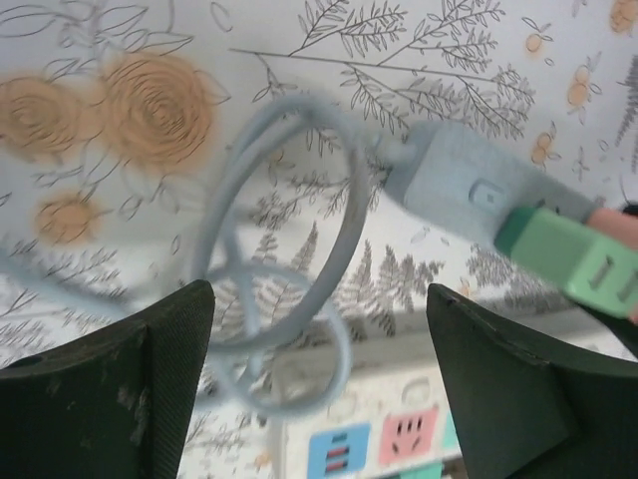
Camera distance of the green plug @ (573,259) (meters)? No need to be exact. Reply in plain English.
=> The depth of the green plug @ (573,259) is 0.15 meters.
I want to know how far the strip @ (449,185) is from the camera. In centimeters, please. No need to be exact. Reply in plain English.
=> The camera sees the strip @ (449,185) at a depth of 17 centimeters.
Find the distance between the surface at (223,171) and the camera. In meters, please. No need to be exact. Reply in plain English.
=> The surface at (223,171) is at a depth of 0.17 meters.
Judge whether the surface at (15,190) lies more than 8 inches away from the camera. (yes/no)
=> No
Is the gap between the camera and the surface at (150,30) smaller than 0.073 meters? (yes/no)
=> No
